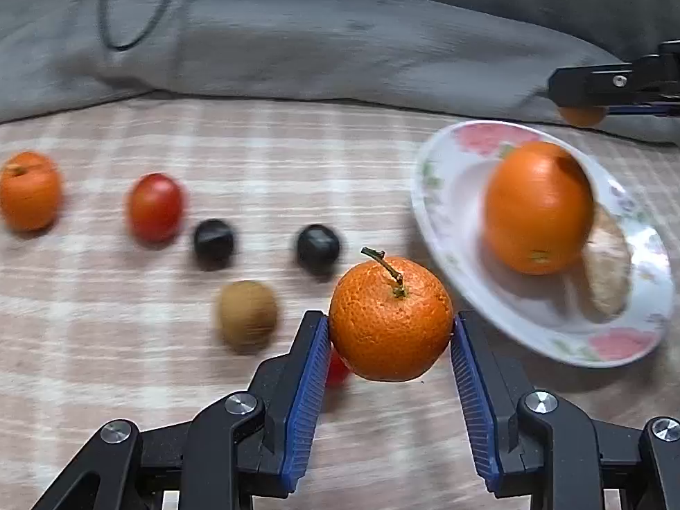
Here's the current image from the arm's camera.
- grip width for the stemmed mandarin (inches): 1.4
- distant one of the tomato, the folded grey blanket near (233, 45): folded grey blanket
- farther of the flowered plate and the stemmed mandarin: flowered plate
